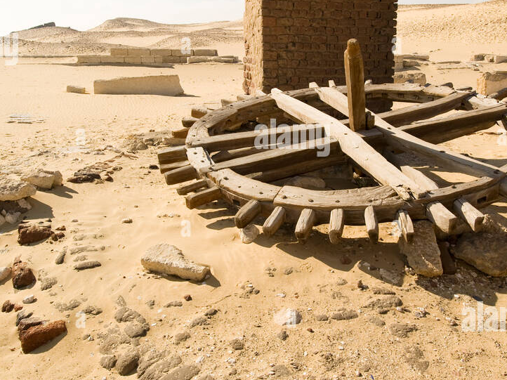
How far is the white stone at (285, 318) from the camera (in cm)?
341.4
